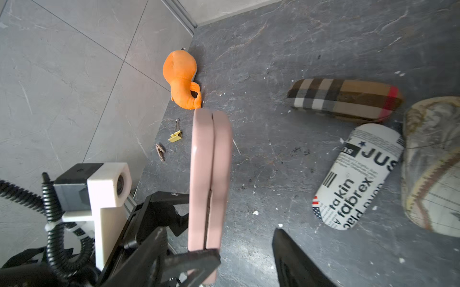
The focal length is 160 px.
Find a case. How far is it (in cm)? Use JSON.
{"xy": [210, 174], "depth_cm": 11.5}
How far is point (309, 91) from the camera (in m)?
0.300
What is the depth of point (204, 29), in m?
0.632
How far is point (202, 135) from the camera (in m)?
0.109
